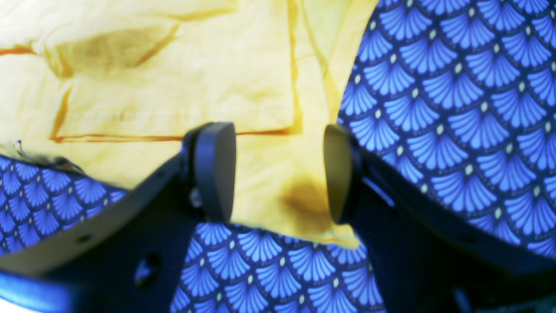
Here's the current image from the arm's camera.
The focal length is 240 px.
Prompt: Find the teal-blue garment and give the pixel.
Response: teal-blue garment not found

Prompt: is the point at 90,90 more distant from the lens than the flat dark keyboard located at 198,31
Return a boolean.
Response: flat dark keyboard not found

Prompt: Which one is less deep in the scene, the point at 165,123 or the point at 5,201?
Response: the point at 165,123

